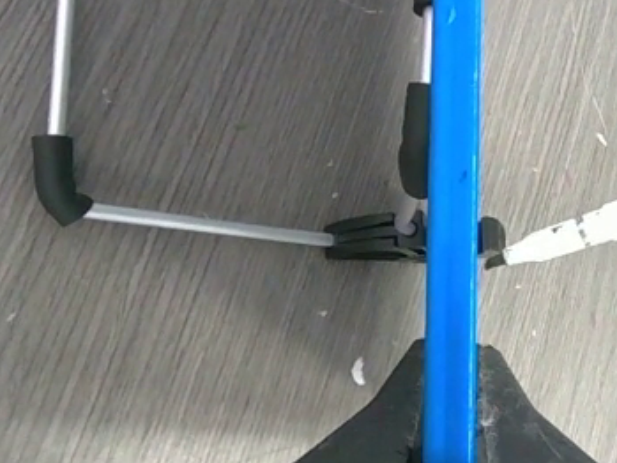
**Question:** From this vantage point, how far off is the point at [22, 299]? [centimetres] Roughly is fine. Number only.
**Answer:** 24

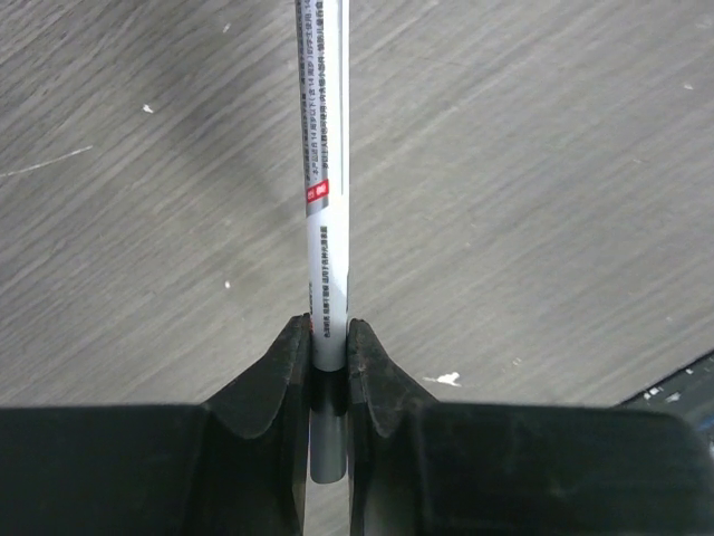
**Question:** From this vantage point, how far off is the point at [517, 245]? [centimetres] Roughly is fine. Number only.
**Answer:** 22

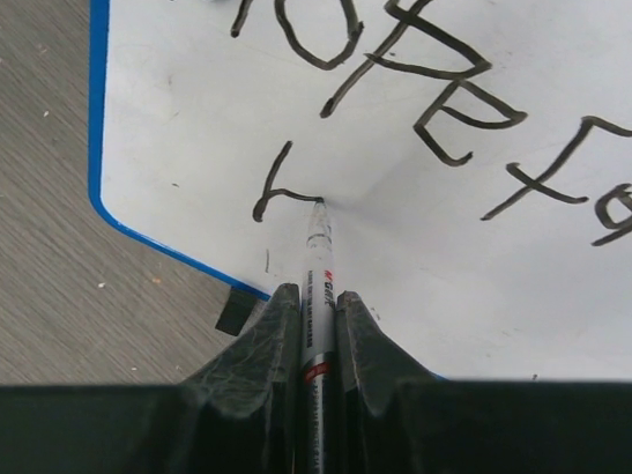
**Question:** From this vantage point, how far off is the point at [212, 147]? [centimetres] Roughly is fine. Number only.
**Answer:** 19

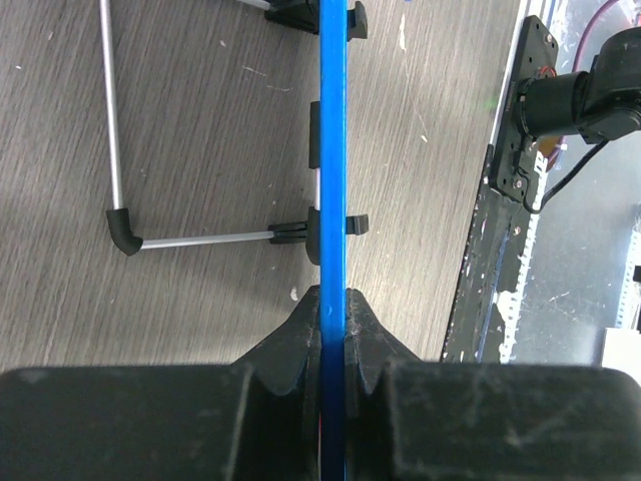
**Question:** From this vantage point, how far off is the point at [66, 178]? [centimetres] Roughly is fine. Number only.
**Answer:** 22

